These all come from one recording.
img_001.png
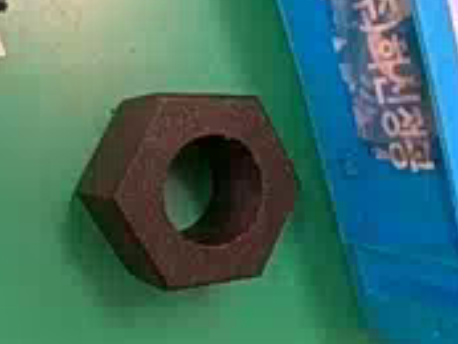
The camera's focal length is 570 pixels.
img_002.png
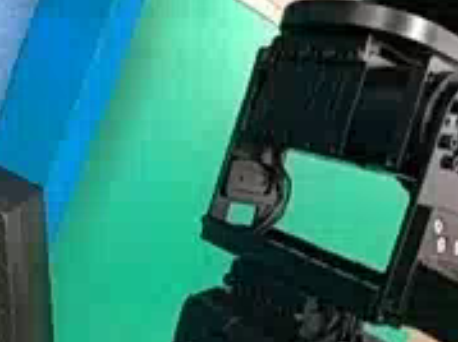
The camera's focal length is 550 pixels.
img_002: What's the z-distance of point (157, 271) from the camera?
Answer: 52.9cm.
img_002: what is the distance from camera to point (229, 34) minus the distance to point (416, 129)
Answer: 30.7cm.
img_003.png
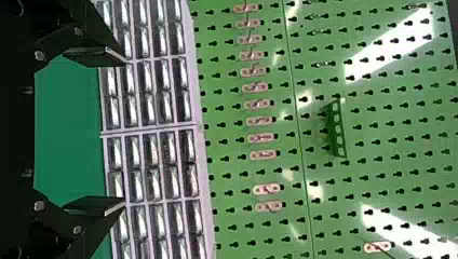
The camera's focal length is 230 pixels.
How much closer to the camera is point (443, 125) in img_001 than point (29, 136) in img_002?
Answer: 8.2cm.
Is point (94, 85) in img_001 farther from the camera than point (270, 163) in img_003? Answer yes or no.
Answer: No.
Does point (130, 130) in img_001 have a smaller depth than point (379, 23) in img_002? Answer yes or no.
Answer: No.
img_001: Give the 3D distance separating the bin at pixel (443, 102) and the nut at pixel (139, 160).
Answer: 13.6cm.
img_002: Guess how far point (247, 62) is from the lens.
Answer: 52.9cm.
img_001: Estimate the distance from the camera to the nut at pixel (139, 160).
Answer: 24.1cm.
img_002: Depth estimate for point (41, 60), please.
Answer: 34.4cm.
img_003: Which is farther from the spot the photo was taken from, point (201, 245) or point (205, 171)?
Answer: Point (205, 171).
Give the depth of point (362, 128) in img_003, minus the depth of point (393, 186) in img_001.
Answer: 35.6cm.
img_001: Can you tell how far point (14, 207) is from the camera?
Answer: 26.6cm.
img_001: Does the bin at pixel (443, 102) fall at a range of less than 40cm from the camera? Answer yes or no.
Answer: Yes.
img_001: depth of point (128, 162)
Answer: 24.3cm.
